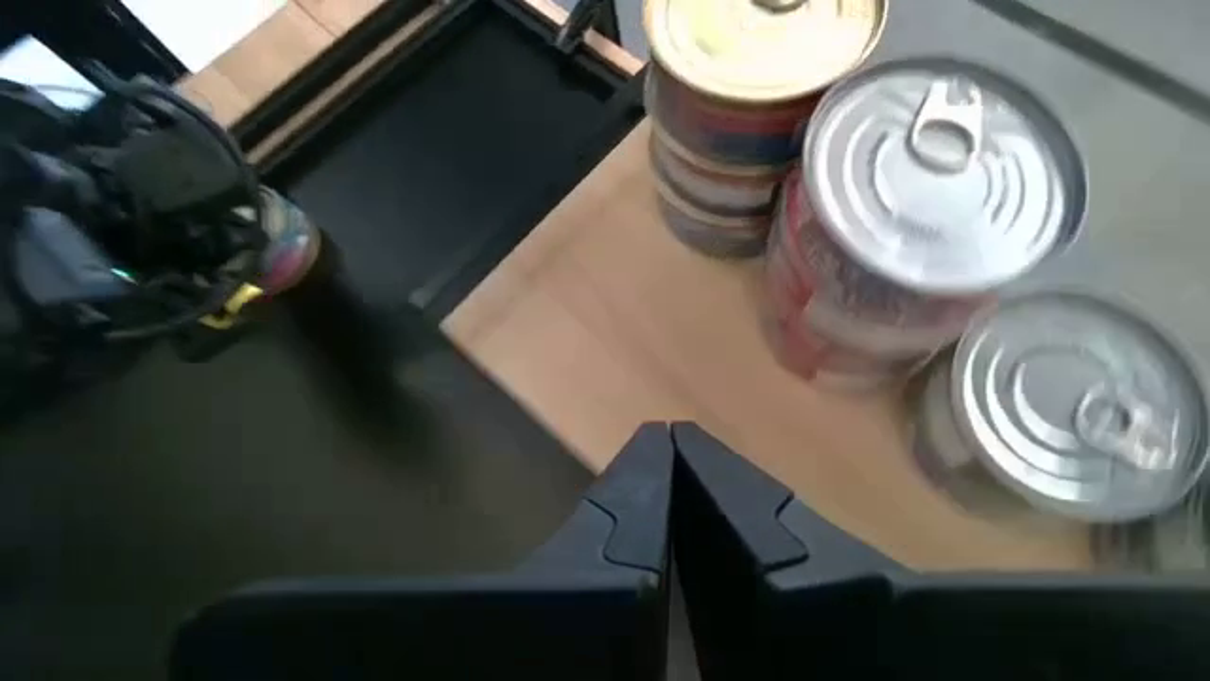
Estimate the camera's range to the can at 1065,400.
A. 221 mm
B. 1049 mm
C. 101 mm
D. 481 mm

A

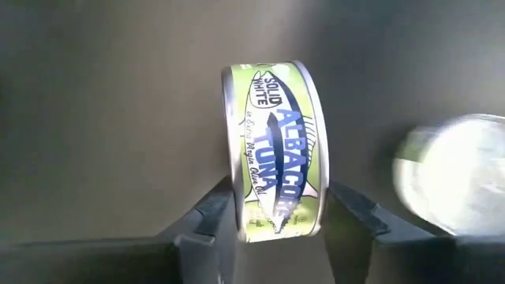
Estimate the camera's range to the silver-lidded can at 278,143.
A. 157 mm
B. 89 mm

B

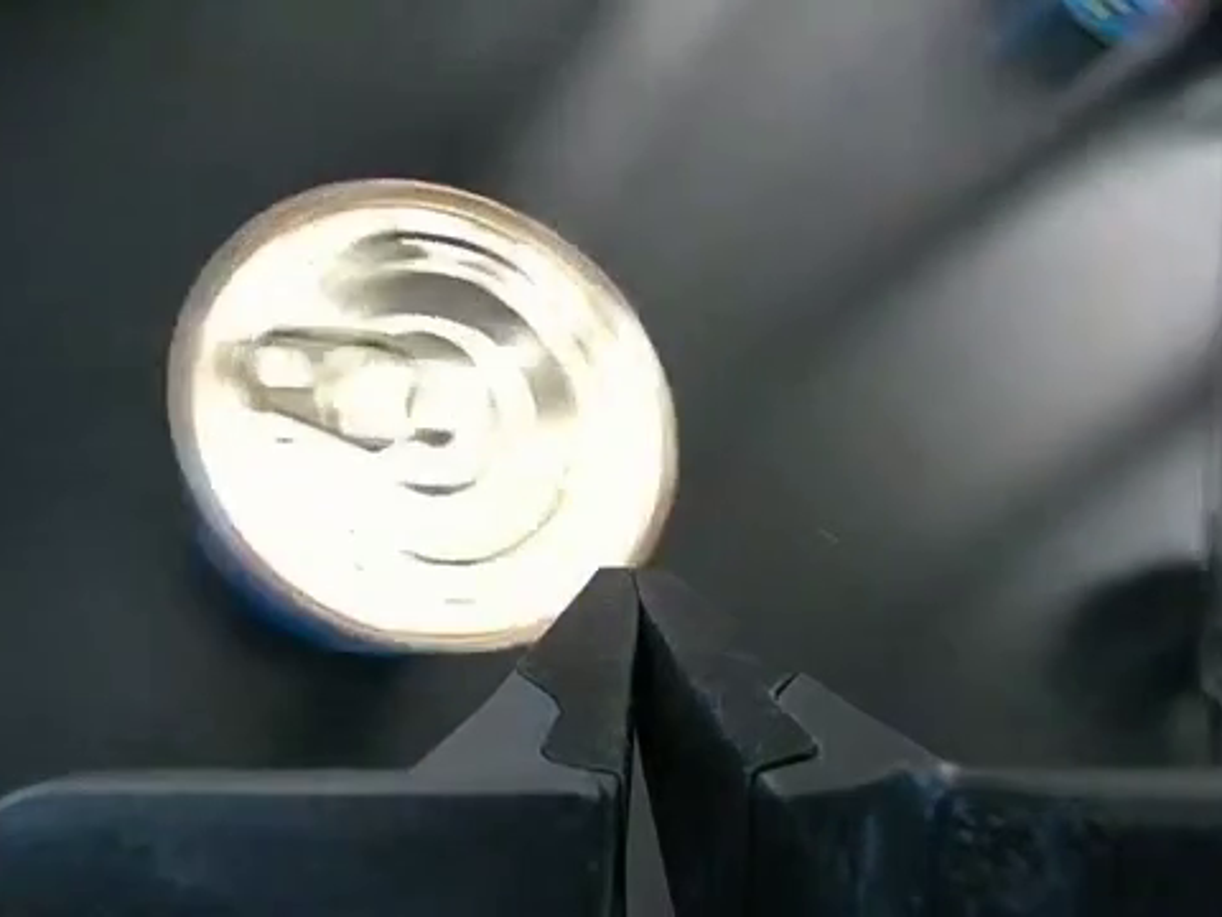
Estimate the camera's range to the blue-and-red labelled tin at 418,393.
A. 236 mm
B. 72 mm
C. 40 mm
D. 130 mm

D

